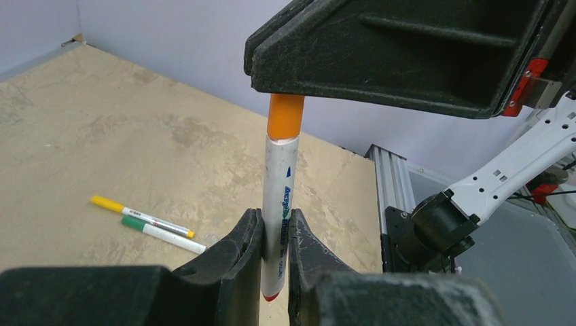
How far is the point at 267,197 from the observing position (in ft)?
0.39

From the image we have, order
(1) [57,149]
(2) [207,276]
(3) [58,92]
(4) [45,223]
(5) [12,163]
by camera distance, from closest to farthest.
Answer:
(2) [207,276] → (4) [45,223] → (5) [12,163] → (1) [57,149] → (3) [58,92]

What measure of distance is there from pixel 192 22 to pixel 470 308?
696 millimetres

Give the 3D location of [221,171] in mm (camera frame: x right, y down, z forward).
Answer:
(-125, 10, 514)

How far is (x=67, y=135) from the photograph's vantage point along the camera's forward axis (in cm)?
45.4

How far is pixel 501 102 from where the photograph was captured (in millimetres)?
97

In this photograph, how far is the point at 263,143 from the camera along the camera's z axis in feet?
2.00

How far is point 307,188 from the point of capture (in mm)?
562

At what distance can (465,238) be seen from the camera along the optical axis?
0.42 meters

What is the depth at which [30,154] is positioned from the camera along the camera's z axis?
0.41 m

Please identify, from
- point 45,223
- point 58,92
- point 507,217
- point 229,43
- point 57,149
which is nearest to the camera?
point 45,223

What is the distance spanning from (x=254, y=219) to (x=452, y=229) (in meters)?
0.38

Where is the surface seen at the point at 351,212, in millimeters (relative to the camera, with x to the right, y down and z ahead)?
(114, 88, 561)

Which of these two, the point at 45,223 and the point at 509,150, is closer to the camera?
the point at 45,223

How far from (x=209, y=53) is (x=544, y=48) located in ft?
2.13

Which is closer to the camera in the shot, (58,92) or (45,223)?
(45,223)

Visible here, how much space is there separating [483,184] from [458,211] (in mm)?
50

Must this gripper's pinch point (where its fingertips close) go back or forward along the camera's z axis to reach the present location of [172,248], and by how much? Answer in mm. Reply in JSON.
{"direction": "forward", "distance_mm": 242}

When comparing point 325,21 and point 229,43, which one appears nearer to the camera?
point 325,21

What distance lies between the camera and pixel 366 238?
526 mm

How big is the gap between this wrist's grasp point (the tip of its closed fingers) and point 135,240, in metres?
0.31

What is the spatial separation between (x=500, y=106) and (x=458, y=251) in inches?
15.38

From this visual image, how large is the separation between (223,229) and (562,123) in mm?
471

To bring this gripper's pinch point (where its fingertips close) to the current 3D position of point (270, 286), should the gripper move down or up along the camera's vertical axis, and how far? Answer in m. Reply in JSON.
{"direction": "down", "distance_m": 0.032}

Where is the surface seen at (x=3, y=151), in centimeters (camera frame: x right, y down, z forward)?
(-39.9, -2.1, 40.0)

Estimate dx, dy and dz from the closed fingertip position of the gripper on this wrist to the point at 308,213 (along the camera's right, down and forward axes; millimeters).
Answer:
(36, 60, 371)

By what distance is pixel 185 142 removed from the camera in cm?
53.1
